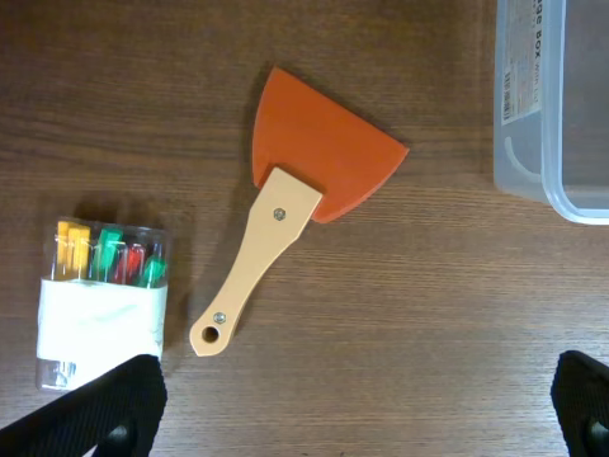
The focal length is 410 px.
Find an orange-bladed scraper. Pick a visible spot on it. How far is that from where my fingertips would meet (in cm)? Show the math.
Where the fingertips would meet: pixel (357, 375), depth ≈ 9.5 cm
Orange-bladed scraper: pixel (325, 158), depth ≈ 25.6 cm
Ahead = object depth - fingertip depth = 25.6 - 9.5 = 16.1 cm
Right of the fingertips ≈ -2.1 cm
Down from the fingertips ≈ -7.8 cm
Straight-line distance = √(ahead² + right² + down²) = √(16.1² + (-2.1)² + (-7.8)²) = 18.0 cm
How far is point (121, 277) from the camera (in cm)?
24.8
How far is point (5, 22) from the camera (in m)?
0.25
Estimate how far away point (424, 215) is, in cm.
27.1
